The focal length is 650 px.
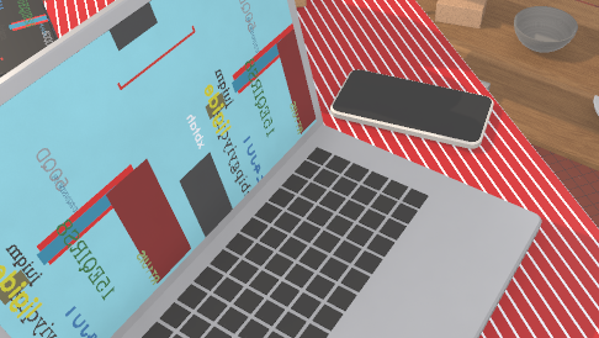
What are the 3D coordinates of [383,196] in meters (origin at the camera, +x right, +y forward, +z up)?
(0.070, 0.535, -0.023)

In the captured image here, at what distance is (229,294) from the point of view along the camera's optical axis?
0.479 m

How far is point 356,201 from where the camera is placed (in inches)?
21.04

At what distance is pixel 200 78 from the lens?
46.4 cm

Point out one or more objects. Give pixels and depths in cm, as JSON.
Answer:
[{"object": "phone", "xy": [413, 107], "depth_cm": 61.6}]

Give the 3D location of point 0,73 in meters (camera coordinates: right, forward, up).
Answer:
(-0.185, 0.420, 0.059)

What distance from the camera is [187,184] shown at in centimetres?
47.8

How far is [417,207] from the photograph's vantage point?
0.525m

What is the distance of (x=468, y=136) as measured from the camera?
1.918 feet

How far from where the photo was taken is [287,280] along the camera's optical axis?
0.485 m

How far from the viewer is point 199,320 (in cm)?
46.5

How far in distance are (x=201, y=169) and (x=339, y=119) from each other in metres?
0.183
